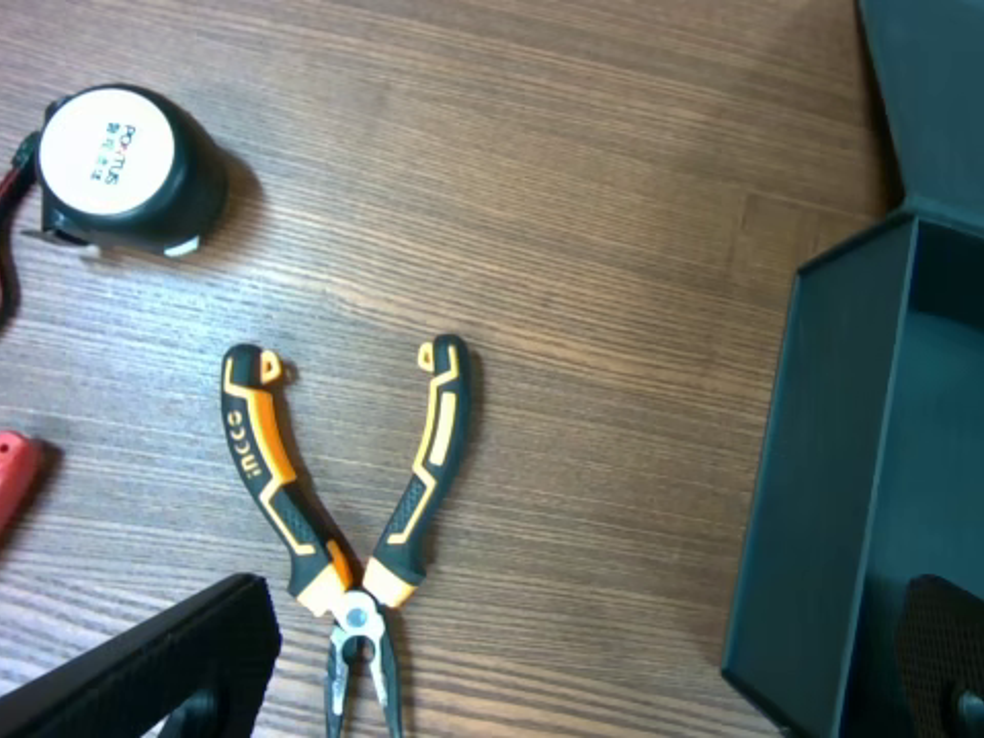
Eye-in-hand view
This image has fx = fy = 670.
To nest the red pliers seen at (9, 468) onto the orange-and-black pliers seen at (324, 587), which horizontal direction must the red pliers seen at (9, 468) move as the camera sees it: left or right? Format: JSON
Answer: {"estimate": "right"}
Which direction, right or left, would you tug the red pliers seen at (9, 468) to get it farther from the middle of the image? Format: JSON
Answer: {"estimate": "left"}
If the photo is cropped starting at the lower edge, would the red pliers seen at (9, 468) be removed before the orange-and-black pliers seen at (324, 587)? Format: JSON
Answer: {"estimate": "no"}
